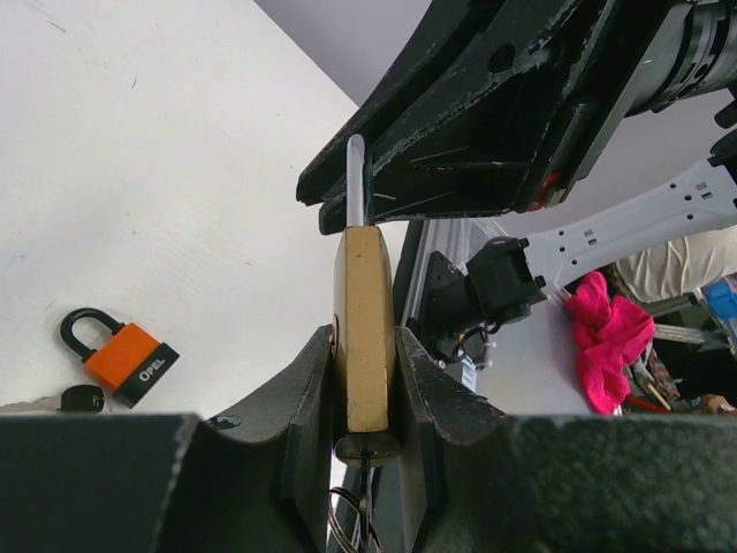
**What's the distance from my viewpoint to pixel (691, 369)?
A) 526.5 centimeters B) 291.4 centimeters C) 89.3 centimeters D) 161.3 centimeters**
B)

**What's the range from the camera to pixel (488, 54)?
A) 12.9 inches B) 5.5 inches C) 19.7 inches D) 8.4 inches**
B)

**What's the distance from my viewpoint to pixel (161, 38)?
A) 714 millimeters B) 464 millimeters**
B)

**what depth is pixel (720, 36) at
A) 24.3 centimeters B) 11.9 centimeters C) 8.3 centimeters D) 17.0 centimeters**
D)

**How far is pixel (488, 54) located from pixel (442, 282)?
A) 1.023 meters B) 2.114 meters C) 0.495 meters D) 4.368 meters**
C)

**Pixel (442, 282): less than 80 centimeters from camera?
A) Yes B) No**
A)

